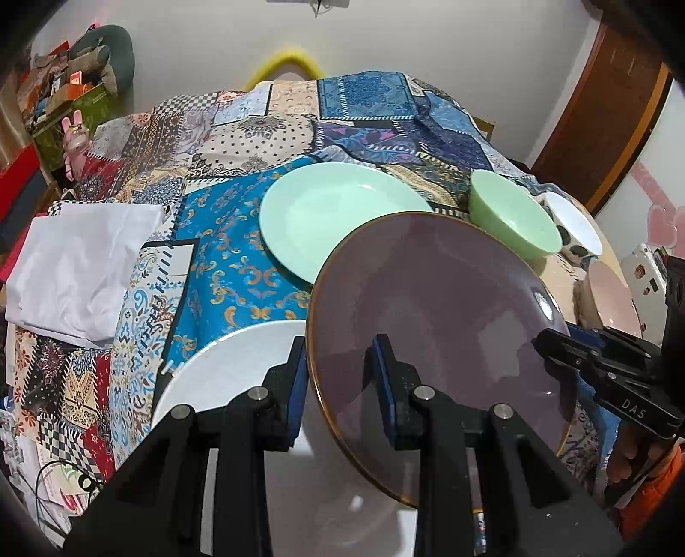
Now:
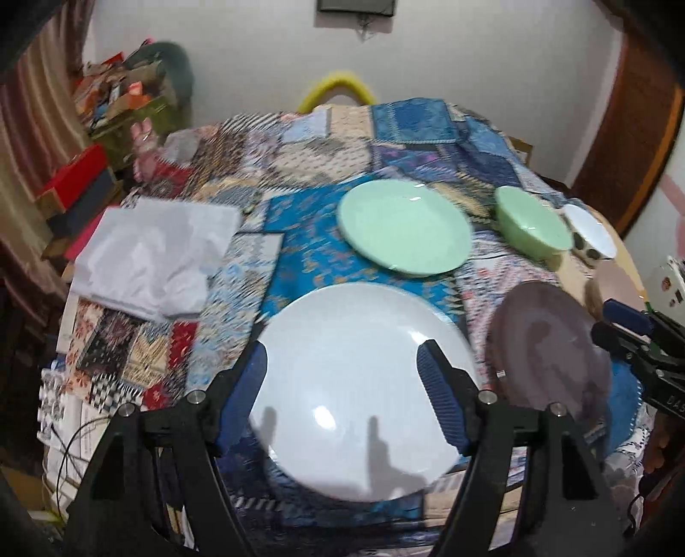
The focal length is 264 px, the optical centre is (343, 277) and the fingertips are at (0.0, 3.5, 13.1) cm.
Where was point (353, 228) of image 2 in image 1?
[279, 233]
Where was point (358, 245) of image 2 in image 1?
[284, 258]
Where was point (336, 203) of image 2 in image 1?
[260, 198]
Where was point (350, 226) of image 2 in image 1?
[275, 230]
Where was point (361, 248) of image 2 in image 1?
[289, 262]
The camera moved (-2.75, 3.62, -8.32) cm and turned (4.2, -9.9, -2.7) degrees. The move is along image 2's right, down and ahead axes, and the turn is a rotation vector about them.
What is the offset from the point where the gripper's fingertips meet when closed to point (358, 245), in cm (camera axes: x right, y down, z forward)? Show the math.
In image 1: (284, 258)
Lens distortion: small
With the camera's turn undone = (284, 258) rotated by (-4.2, 9.9, 2.7) degrees = (331, 276)
Disparity in y = 276 - 245 = 31 px
Pixels from centre = 276 - 277 = -1 px
Depth = (focal length * move down - pixels from centre * move ahead) / disparity = (264 * 3.62 - (-1) * (-8.32)) / 31 = (955.68 - 8.32) / 31 = 947.36 / 31 = 30.6 cm
Right of the camera = (x - centre x) * depth / focal length = (358 - 343) * 30.6 / 264 = 1.7 cm
Down from the camera = (y - centre y) * depth / focal length = (245 - 277) * 30.6 / 264 = -3.7 cm
From the fingertips = (right, down, depth) - fingertips = (1.7, -3.7, 30.6) - (0.0, 3.5, 13.1) = (1.7, -7.2, 17.5) cm
Would the fingertips close on that exact spot? no
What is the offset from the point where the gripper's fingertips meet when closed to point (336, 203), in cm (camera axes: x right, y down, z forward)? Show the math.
In image 1: (260, 198)
Lens distortion: too large to triangulate
Estimated depth ≈ 34.4 cm
Right of the camera ≈ -0.9 cm
Down from the camera ≈ -9.8 cm
From the fingertips = (right, down, depth) - fingertips = (-0.9, -9.8, 34.4) - (0.0, 3.5, 13.1) = (-0.9, -13.3, 21.3) cm
Would the fingertips close on that exact spot? no
